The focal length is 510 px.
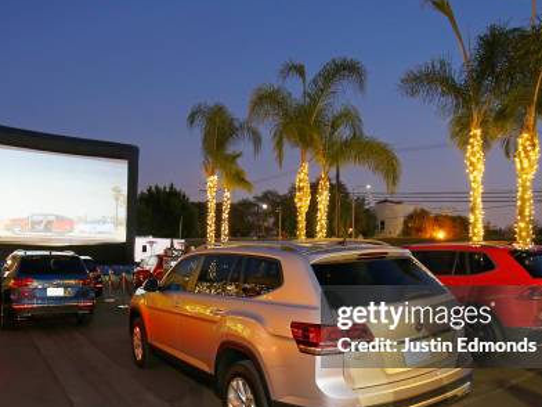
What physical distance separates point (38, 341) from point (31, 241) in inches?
663

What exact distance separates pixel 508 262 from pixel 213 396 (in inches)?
167

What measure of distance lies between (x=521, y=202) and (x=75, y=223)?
20341 millimetres

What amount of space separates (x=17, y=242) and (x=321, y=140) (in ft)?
51.5

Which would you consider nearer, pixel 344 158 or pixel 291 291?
pixel 291 291

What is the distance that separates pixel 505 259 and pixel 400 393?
386cm

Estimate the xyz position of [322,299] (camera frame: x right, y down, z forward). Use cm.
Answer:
(39, 73, 384)

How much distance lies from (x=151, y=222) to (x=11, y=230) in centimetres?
3816

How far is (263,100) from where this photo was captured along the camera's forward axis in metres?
18.8

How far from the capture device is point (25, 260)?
32.3ft

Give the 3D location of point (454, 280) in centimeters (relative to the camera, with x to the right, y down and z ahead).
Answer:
(261, 110, 741)

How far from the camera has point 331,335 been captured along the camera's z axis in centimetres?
369

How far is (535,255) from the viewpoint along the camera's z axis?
7.15m

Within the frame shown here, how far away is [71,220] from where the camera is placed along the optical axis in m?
25.5

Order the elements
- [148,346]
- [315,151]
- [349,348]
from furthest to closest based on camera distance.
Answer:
[315,151]
[148,346]
[349,348]

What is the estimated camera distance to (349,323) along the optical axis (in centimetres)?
374

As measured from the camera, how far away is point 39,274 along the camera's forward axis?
31.8 feet

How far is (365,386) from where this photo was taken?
3740mm

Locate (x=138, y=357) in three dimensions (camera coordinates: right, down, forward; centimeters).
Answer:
(-187, 218, 704)

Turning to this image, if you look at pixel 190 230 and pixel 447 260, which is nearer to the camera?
pixel 447 260

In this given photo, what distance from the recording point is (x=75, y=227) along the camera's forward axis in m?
25.7

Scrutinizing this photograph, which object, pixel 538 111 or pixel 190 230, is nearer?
pixel 538 111

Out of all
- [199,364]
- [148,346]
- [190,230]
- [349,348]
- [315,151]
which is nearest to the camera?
[349,348]
